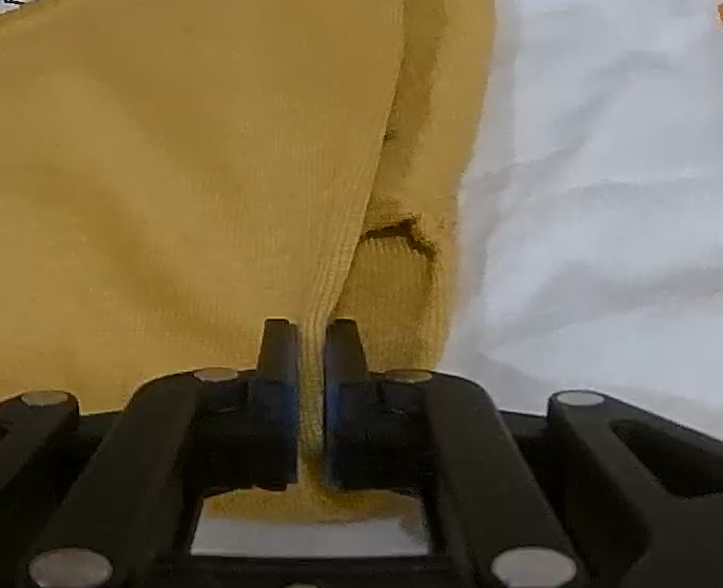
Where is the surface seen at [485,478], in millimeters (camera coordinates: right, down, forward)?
(12, 19, 77)

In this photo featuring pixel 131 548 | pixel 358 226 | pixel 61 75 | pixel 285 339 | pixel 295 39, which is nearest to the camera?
pixel 131 548

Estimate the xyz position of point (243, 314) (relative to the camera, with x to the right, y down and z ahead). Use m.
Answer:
(-0.024, 0.004, 0.160)

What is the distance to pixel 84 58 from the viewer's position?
240 mm

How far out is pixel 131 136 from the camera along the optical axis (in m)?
0.208

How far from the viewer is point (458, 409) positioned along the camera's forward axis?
0.095 meters

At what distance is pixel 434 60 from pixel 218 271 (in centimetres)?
8.0

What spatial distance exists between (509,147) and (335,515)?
0.101m

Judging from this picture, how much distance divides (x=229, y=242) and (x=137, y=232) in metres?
0.028

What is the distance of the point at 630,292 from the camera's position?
15.2 centimetres

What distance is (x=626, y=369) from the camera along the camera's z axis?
0.142 meters

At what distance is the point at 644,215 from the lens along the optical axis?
16.4 cm

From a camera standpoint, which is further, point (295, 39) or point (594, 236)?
point (295, 39)

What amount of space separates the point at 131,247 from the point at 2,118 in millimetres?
93

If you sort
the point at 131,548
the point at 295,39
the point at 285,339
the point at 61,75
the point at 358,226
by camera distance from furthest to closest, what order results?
the point at 61,75 → the point at 295,39 → the point at 358,226 → the point at 285,339 → the point at 131,548

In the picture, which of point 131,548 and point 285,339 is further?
point 285,339

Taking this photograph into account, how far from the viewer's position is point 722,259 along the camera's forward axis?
0.151 m

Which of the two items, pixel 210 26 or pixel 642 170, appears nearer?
pixel 642 170

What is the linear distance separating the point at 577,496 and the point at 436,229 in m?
0.095

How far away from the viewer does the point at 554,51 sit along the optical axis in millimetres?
206

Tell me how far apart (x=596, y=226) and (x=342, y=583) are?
0.400 ft

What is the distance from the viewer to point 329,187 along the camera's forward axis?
17.1 centimetres

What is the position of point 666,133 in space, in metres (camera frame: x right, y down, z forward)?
(0.074, -0.036, 0.176)
